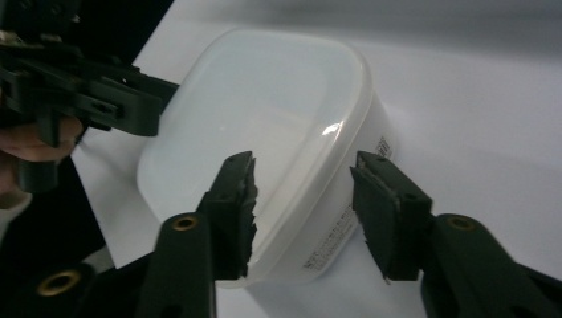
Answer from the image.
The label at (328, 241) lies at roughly 13.2 centimetres from the camera.
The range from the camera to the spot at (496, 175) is 12.6 centimetres.
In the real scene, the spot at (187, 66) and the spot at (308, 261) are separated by 28.5 centimetres, point to point.
